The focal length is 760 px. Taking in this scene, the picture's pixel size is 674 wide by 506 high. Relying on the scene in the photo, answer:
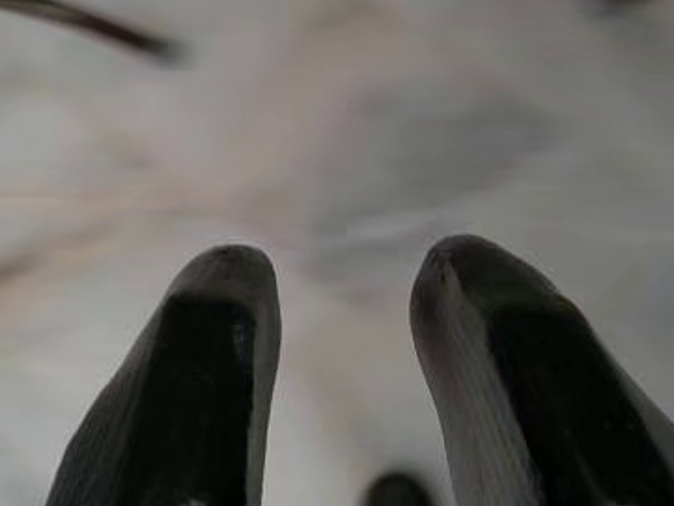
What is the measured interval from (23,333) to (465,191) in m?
0.474

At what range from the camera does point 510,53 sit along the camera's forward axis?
794 mm

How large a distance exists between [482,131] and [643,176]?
0.575 feet

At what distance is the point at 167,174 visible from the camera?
77.8cm

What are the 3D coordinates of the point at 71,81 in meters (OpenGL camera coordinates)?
(-0.284, 0.183, -0.793)

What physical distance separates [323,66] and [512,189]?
0.233 meters

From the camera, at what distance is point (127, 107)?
2.583 ft

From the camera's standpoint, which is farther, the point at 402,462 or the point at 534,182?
the point at 534,182

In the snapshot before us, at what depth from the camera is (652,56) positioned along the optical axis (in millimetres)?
806

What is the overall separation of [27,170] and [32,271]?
108 mm

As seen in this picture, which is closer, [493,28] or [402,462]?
[402,462]

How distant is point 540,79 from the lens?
79.5 cm

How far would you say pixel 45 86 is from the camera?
2.603 ft

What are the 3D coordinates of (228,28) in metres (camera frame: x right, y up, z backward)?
(-0.115, 0.238, -0.795)

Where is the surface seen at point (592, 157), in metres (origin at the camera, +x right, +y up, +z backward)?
(0.264, 0.099, -0.799)

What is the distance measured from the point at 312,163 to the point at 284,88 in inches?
3.36

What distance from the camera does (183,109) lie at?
0.786 meters

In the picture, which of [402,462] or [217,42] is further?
[217,42]

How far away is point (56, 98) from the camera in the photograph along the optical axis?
0.791 m

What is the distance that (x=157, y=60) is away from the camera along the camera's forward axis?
0.793 metres

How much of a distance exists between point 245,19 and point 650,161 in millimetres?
450
